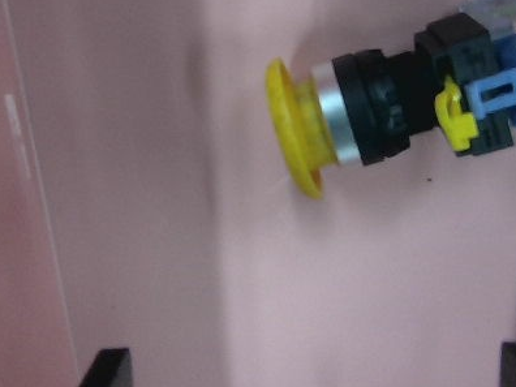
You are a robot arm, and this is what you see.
[request] How far is the yellow cap at <304, 133> laterally from where the fingertips are?
[reply] Left: 0.3 centimeters.
[request] on the wrist cam picture how far up or down is the yellow cap at <304, 133> from where the fingers aim
[reply] Up: 6.1 centimeters.
